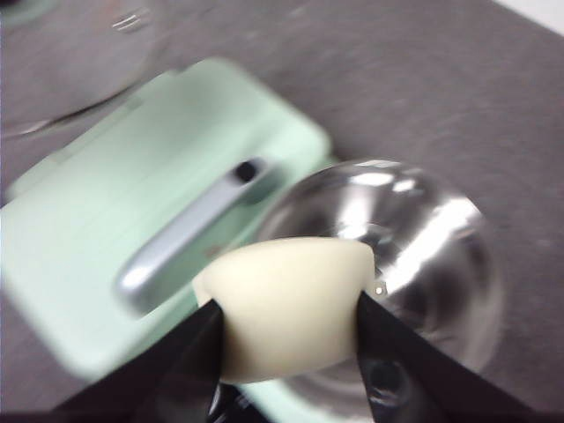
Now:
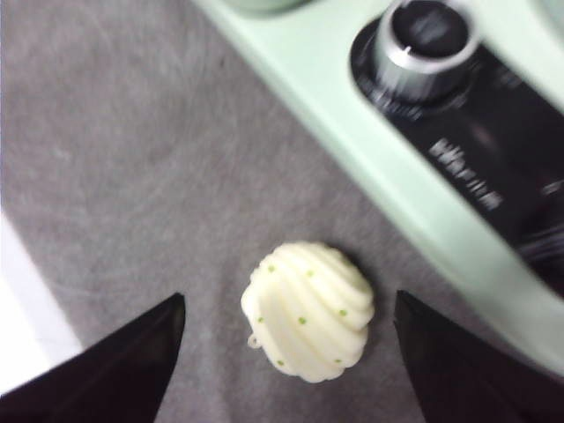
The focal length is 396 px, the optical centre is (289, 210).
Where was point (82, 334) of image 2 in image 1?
out of view
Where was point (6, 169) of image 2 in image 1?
out of view
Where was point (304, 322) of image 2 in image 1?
out of view
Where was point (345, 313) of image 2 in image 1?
out of view
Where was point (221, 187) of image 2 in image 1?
out of view
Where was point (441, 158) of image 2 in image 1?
out of view
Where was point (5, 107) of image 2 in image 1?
out of view
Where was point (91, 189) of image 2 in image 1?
out of view
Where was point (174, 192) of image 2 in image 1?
out of view
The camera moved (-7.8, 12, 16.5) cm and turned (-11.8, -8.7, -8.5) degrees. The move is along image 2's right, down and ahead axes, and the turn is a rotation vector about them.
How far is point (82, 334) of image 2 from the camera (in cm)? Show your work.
Match in image 1: out of view, so can't triangulate
Depth by eye ≈ 19.3 cm
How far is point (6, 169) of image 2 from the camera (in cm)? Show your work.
Match in image 1: out of view, so can't triangulate
Depth by eye ≈ 21.8 cm
